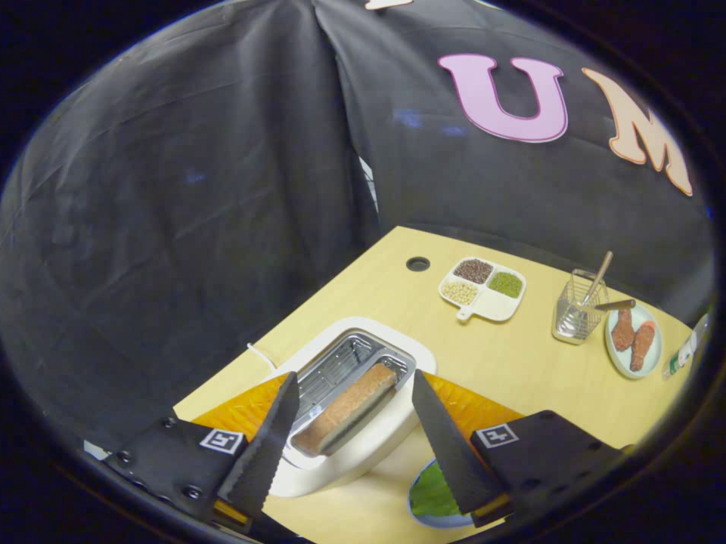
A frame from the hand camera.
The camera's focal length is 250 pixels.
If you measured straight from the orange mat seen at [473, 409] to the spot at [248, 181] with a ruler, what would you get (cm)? About 65.9 centimetres
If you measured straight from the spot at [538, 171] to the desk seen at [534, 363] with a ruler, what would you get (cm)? About 49.2 centimetres
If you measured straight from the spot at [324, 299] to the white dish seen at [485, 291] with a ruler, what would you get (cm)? About 33.3 centimetres
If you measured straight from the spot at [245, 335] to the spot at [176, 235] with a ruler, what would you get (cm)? About 39.9 centimetres
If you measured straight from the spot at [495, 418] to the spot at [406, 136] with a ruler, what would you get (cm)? About 72.9 centimetres
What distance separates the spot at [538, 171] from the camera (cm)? About 43.9 centimetres
